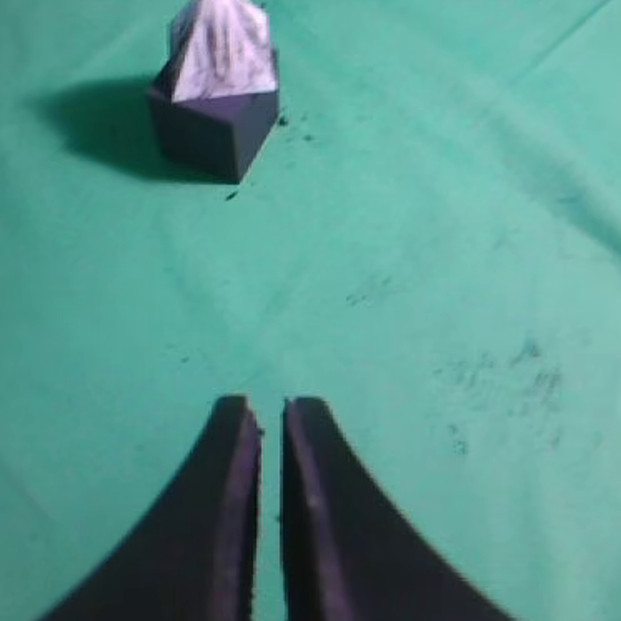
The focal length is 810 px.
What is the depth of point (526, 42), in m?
0.562
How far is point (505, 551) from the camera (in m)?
0.389
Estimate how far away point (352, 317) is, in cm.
45.7
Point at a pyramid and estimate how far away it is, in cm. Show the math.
Location: (212, 99)
Endpoints: (166, 61), (277, 96)
Span in pixels = sqrt((277 - 166)**2 + (96 - 61)**2) = 116 px
True span ~ 7.1 cm
Depth = focal length * true span / span in pixels = 810 * 7.1 / 116 = 49.6 cm
